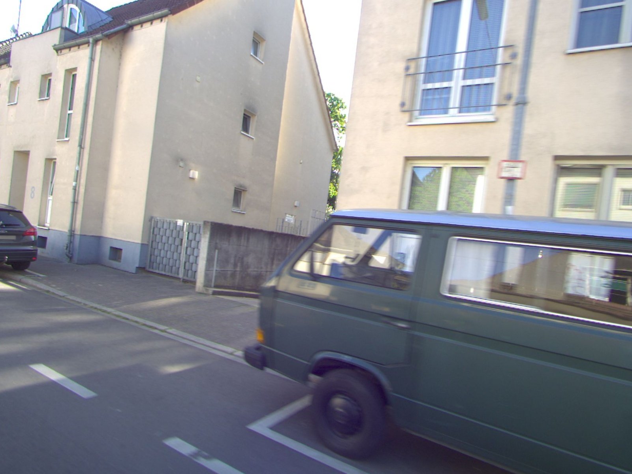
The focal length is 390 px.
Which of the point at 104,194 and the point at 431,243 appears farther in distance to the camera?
the point at 104,194

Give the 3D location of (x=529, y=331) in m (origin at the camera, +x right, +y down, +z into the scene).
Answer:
(1.25, 0.54, 2.32)

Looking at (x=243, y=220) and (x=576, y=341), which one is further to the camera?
(x=243, y=220)

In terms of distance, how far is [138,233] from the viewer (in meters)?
10.9

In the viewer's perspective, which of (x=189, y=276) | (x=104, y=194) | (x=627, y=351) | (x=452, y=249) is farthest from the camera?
(x=104, y=194)

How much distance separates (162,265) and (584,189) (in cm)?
959

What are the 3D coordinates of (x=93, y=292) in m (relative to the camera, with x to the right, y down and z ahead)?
(-4.59, 1.11, 7.88)

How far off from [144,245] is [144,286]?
210 centimetres

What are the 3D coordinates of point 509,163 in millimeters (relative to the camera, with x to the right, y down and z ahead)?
(2121, -771, 4370)

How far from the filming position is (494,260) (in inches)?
104

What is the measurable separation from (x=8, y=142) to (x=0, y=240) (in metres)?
8.17

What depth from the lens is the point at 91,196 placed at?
11464 millimetres

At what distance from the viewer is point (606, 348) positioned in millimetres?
2118

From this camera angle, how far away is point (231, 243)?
9.57 meters

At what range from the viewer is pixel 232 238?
9560mm

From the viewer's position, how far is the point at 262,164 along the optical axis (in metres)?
15.1

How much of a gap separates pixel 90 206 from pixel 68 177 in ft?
4.07

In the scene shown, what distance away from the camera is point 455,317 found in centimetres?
253

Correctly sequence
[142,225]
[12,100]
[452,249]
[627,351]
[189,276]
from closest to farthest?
[627,351], [452,249], [189,276], [142,225], [12,100]

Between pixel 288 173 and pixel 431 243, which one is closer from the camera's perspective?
pixel 431 243

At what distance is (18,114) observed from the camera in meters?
13.6

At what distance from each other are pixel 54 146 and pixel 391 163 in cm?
1119

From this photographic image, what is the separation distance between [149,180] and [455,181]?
8.23 meters
